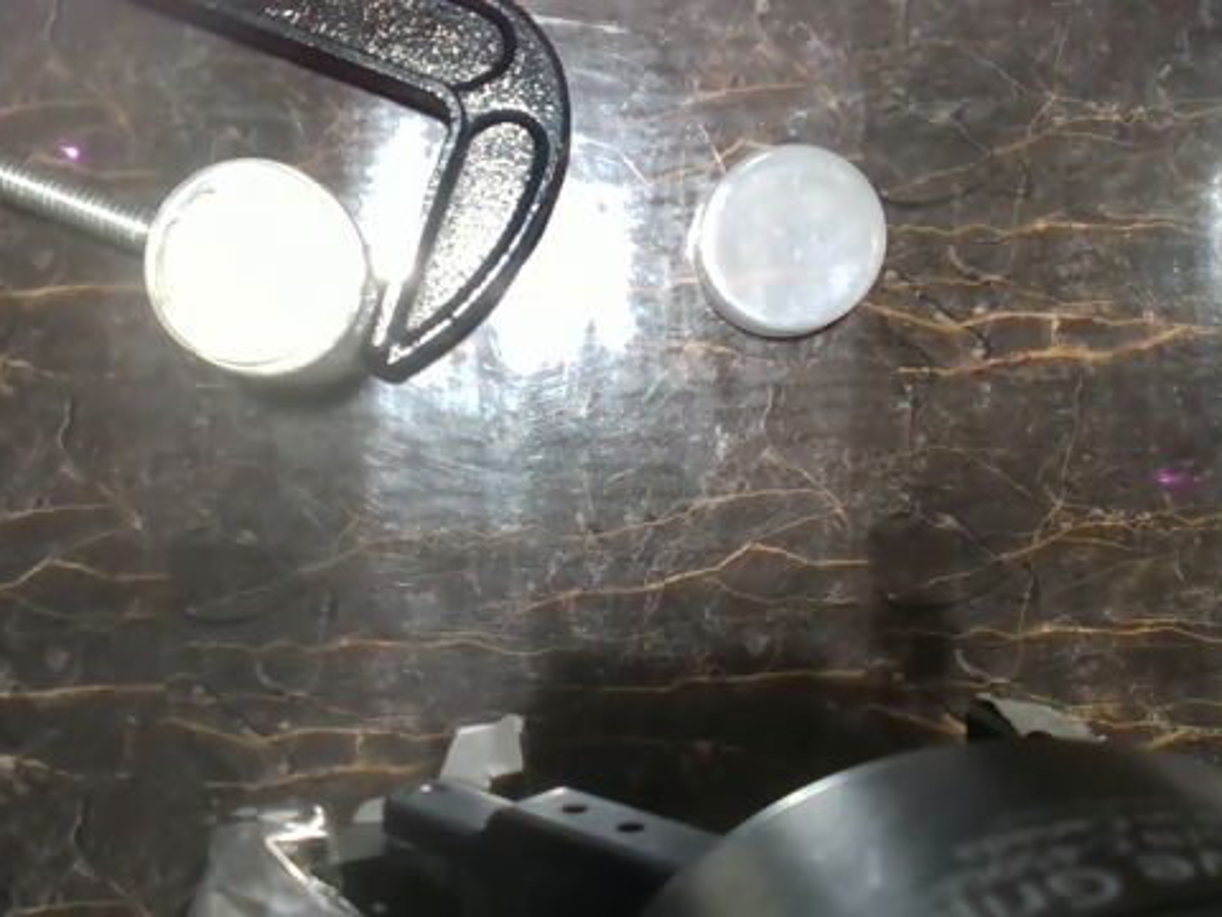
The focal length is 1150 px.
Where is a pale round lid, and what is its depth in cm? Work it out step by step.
Pixel: (790, 240)
Edges: (703, 284), (876, 197)
Apparent span = √((876 − 703)² + (284 − 197)²) = 194 px
Physical span ≈ 6.6 cm
Distance from the camera = focal length × physical span / apparent span = 1150 × 6.6 / 194 = 39.1 cm
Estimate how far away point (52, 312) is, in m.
0.418
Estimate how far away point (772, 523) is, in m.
0.418
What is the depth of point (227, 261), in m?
0.349
